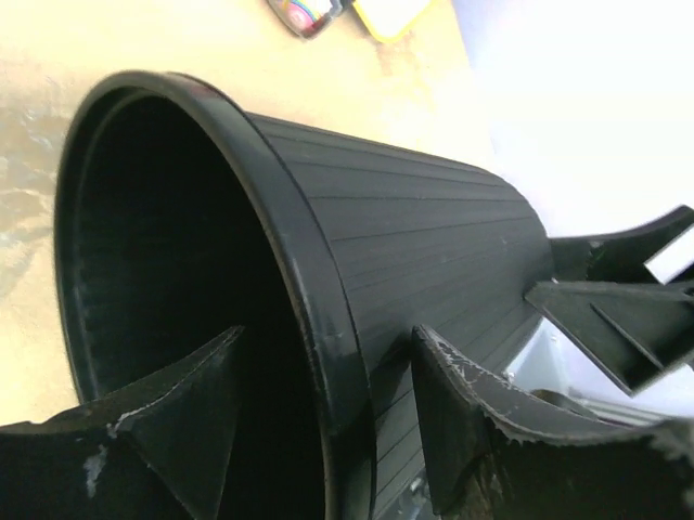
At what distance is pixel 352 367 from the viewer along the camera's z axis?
11.0cm

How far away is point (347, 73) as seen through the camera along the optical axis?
42.1 cm

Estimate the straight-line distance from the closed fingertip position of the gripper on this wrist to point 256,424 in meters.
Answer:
0.087

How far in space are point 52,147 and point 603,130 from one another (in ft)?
1.987

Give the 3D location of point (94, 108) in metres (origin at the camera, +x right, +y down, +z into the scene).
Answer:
(-0.103, -0.062, 0.167)

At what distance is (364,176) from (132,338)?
0.172 metres

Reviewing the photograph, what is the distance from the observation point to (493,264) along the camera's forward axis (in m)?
0.222

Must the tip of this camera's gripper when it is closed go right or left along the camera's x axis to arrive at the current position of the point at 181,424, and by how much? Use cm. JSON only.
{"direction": "left", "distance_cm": 2.8}

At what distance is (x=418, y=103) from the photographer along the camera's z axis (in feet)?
1.634

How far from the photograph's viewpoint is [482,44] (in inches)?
23.18

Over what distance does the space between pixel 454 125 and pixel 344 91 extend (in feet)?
0.640

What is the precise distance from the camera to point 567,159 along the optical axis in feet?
1.972

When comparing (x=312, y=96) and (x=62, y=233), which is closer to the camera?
(x=62, y=233)

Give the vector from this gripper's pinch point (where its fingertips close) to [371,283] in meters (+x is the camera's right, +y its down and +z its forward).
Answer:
(0.014, -0.019, -0.017)

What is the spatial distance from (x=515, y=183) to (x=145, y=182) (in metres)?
0.591

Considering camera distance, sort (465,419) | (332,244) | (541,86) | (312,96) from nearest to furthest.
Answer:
1. (465,419)
2. (332,244)
3. (312,96)
4. (541,86)

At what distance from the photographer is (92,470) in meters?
0.058

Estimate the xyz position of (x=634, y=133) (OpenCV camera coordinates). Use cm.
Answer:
(36.1, -16.6, 53.3)

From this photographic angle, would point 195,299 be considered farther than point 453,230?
Yes

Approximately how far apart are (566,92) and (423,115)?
8.41 inches

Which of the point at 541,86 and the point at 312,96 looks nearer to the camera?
the point at 312,96

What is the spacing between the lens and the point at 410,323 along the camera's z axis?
0.145 meters

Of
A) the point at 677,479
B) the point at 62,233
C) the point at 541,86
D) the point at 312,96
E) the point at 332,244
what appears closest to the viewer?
the point at 677,479

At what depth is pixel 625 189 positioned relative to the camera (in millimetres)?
574

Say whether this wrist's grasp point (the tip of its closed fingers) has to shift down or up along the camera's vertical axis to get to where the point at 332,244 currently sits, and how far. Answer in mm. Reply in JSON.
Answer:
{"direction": "up", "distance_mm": 30}

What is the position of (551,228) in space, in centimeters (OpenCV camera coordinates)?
(31.8, -5.7, 67.0)

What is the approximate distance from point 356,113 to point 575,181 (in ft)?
1.213
